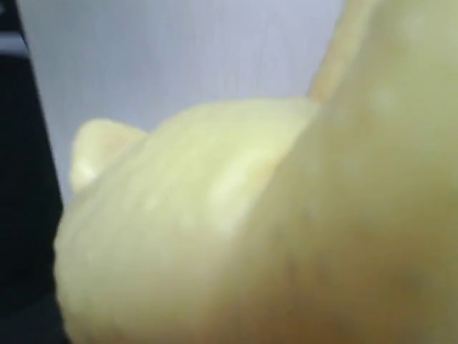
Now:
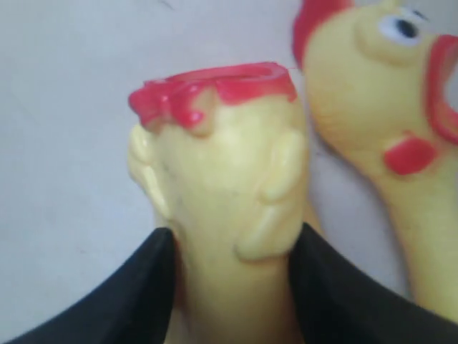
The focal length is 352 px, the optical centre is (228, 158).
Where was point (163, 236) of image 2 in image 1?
on the gripper
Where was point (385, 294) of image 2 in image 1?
on the gripper
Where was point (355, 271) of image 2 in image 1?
on the gripper
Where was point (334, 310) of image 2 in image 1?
on the gripper
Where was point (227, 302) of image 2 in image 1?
out of view
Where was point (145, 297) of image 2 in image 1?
on the gripper
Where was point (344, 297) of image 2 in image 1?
on the gripper
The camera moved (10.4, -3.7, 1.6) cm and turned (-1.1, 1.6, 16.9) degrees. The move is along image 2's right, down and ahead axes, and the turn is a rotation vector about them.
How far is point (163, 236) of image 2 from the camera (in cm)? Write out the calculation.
Match in image 1: it moves with the camera, so can't triangulate
Depth ≈ 10.8 cm
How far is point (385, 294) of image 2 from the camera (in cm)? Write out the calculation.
Match in image 1: it moves with the camera, so can't triangulate
Depth ≈ 7.6 cm
